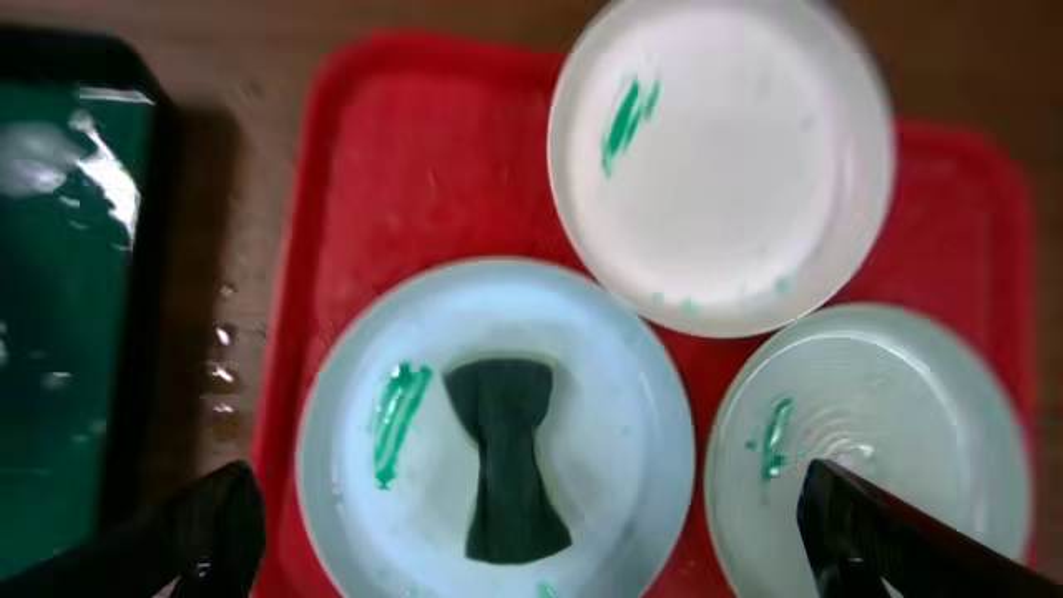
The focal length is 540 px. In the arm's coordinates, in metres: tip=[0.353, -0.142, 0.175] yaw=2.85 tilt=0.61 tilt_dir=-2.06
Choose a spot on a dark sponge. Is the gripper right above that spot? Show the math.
Dark sponge: at (507, 457)
Going straight down, the gripper lands at: (482, 420)
Offset right in the image ~ 0.011 m
Offset up in the image ~ -0.016 m
Image right, in the arm's axes = (cos(yaw), sin(yaw)) = (cos(2.85), sin(2.85)) = (-0.958, 0.287)
Image up, in the arm's axes = (-sin(yaw), cos(yaw)) = (-0.287, -0.958)
Move = offset right * image right + offset up * image up = 0.011 * (-0.958, 0.287) + (-0.016) * (-0.287, -0.958) = (-0.006, 0.018) m
New position = tip + move = (0.353, -0.142) + (-0.006, 0.018) = (0.347, -0.124) m
Distance to move = sqrt((-0.006)**2 + 0.018**2) = 0.019 m
Lined up (within 0.02 m)? 0.019 < 0.02, so yes
